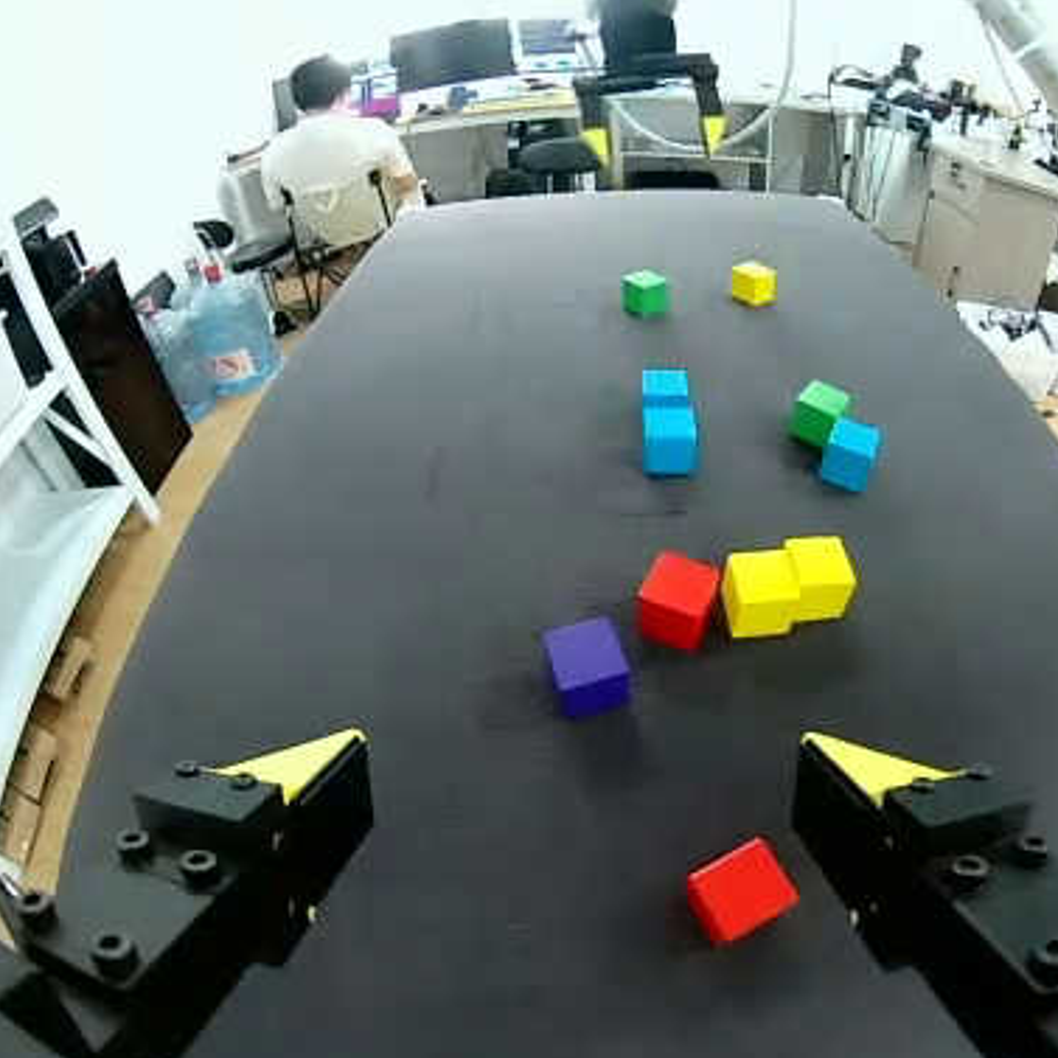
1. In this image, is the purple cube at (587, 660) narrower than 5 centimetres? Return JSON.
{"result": true}
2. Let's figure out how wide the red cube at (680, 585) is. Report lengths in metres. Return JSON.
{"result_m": 0.03}
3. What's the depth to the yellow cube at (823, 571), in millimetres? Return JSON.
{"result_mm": 270}
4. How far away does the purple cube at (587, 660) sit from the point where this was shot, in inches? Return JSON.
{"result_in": 10}
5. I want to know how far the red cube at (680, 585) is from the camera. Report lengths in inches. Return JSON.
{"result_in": 11}
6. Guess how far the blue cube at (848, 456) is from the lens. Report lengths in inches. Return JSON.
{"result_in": 13}
